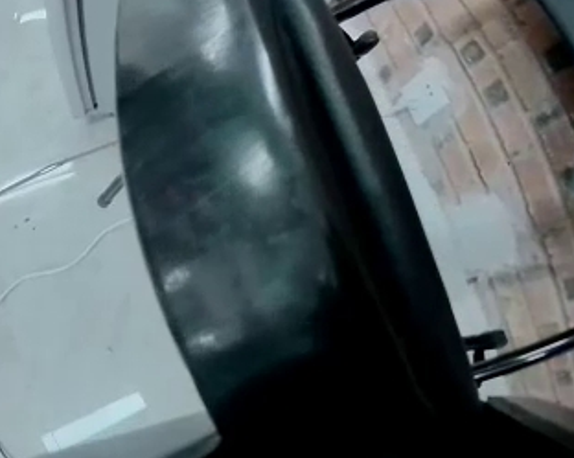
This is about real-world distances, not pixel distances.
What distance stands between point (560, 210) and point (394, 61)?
0.435 meters

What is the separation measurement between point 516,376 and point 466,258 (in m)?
0.282

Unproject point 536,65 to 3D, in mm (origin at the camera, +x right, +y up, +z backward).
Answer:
(338, 263, -274)

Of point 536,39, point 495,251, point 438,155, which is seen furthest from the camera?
point 438,155

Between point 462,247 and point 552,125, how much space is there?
0.275 metres

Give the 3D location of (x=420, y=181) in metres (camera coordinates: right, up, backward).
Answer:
(0.265, 0.105, -0.522)

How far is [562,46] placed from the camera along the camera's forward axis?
232 mm

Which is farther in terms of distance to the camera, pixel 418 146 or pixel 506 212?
pixel 418 146

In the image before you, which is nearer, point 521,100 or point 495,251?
point 521,100

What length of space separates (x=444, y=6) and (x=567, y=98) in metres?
0.279

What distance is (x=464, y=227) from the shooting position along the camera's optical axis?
1.475ft

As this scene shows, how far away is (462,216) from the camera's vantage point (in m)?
0.449

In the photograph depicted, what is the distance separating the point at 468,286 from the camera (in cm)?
46.4

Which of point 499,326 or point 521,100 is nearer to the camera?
point 521,100

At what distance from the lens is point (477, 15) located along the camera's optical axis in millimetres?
334

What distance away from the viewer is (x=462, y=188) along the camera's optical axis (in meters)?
0.437

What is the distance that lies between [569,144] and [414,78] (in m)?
0.314

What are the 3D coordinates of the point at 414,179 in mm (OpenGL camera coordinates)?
(258, 110, -535)

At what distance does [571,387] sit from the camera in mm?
278

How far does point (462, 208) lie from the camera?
17.55 inches

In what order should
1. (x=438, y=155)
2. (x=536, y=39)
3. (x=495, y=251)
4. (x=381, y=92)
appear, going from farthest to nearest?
(x=381, y=92), (x=438, y=155), (x=495, y=251), (x=536, y=39)

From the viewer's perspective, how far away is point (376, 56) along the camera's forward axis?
550mm

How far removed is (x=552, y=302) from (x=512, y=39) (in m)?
0.445
